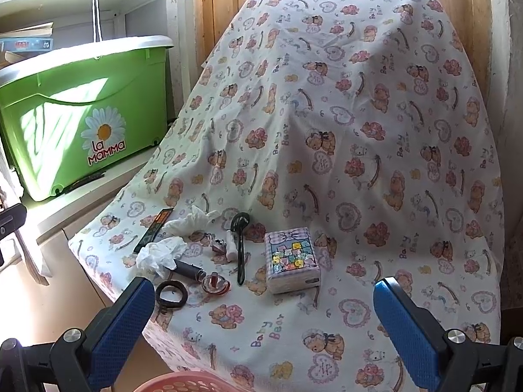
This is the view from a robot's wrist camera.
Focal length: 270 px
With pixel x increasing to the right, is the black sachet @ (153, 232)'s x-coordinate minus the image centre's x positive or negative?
Negative.

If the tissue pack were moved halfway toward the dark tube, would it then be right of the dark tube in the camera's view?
Yes.

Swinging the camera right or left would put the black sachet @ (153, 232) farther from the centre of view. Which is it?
Right.

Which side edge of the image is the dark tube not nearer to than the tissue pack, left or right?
Right.

